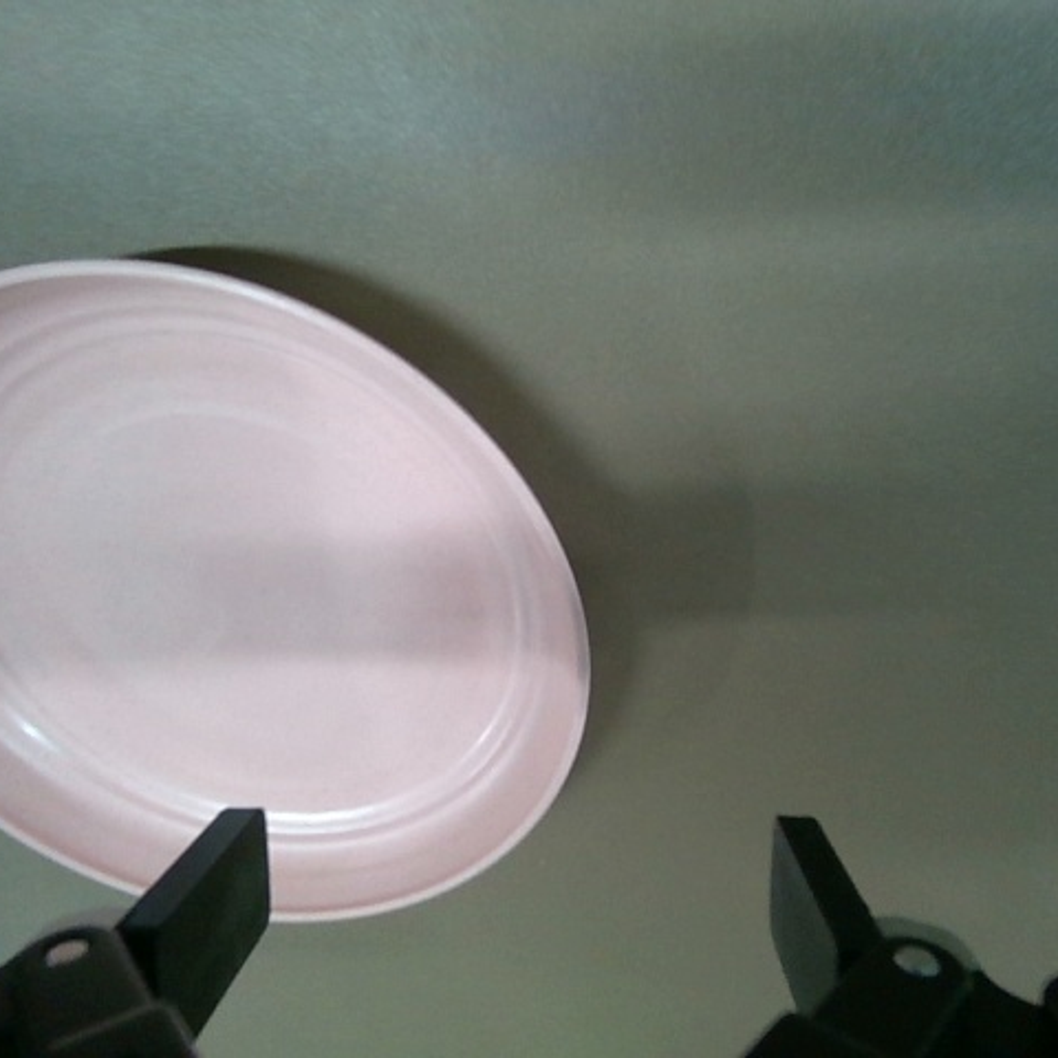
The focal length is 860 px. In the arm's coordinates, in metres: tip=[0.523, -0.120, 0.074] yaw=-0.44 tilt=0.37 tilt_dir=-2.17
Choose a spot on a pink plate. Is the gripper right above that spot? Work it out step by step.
Pink plate: at (197, 585)
Spot straight below the gripper: (550, 666)
Error right in the picture ≈ -0.097 m
Error up in the picture ≈ 0.017 m
Picture right, in the arm's axes = (cos(yaw), sin(yaw)) = (cos(-0.44), sin(-0.44)) = (0.905, -0.426)
Picture up, in the arm's axes = (-sin(yaw), cos(yaw)) = (0.426, 0.905)
Move = error right × picture right + error up × picture up = -0.097 × (0.905, -0.426) + 0.017 × (0.426, 0.905) = (-0.081, 0.057) m
Goal = tip + move = (0.523, -0.120) + (-0.081, 0.057) = (0.442, -0.063) m
Distance to move = √((-0.081)² + 0.057²) = 0.099 m
Lined up (within 0.02 m)? 0.099 ≥ 0.02, so no
